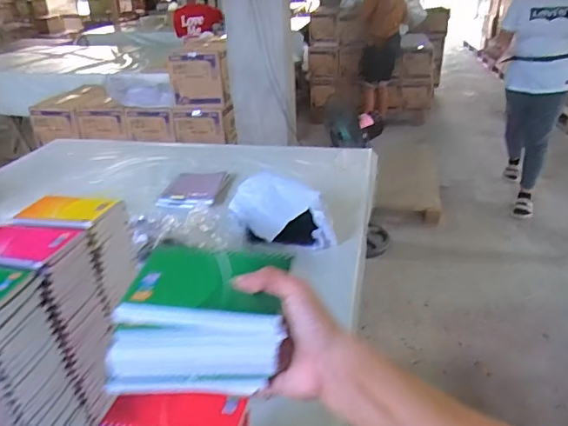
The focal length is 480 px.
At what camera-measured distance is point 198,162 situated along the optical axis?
1.582 m

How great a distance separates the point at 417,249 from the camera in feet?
7.870

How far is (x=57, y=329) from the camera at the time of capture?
0.610 m

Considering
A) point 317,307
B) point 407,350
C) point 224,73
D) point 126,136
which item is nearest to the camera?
point 317,307

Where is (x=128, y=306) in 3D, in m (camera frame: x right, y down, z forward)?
(-0.124, 0.074, 0.384)

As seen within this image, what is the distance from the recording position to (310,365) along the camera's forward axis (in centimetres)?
35.5

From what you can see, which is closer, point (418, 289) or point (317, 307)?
point (317, 307)

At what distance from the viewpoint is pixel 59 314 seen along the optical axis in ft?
2.008

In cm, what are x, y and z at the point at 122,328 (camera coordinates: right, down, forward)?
(-12.7, 9.0, 37.9)

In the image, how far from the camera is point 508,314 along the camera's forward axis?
2085mm

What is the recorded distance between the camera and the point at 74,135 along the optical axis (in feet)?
8.259

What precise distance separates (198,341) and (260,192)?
749mm

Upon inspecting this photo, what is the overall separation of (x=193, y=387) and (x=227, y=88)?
201.5cm

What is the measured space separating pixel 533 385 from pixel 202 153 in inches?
58.27

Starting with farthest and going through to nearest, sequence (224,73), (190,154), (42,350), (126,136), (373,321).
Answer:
1. (126,136)
2. (224,73)
3. (373,321)
4. (190,154)
5. (42,350)

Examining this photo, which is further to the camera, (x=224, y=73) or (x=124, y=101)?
(x=124, y=101)

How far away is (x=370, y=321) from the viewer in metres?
2.010

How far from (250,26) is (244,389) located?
1.830 metres

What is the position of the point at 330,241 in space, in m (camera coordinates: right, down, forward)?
(0.104, 0.063, 1.071)

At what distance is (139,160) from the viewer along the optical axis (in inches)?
65.26

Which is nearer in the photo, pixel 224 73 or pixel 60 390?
pixel 60 390

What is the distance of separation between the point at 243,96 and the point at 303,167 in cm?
80.0

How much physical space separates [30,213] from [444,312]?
1.878 meters
